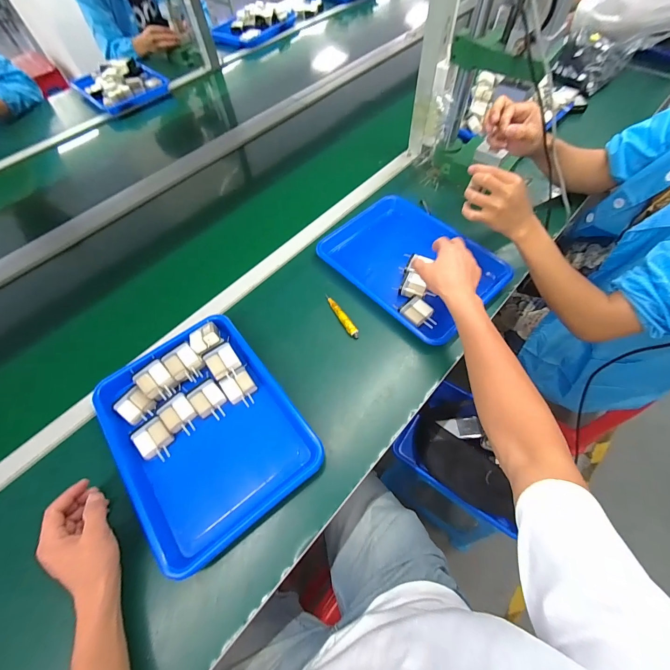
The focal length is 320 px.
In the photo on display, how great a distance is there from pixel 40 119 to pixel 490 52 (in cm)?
145.3

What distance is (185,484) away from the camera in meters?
0.47

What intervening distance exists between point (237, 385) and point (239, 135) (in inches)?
36.37

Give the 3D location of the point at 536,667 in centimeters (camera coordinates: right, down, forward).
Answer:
(14.1, 23.3, 22.4)

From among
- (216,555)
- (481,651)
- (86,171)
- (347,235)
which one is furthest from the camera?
(86,171)

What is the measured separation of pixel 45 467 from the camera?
0.52m

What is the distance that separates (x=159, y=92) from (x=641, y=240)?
1434mm

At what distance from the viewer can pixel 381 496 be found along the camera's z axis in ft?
2.07

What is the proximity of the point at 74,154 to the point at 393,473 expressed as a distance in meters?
1.81

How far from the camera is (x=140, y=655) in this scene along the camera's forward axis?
394mm

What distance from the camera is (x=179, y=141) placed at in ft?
5.43

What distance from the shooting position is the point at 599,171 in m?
0.68

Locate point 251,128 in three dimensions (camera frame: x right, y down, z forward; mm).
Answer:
(-279, -689, 1068)

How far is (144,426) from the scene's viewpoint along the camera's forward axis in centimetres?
49.3

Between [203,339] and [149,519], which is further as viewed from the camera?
[203,339]

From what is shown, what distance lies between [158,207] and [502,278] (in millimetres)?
1540

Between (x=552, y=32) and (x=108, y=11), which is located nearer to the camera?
(x=552, y=32)

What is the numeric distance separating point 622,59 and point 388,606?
1535 mm

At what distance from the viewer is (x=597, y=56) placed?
949 mm

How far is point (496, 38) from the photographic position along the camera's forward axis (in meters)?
0.62

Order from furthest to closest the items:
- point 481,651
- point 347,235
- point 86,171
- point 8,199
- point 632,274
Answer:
point 86,171 > point 8,199 > point 347,235 > point 632,274 > point 481,651

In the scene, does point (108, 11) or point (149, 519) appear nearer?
point (149, 519)

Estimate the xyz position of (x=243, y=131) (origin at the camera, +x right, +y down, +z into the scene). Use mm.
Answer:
(-303, -675, 1066)
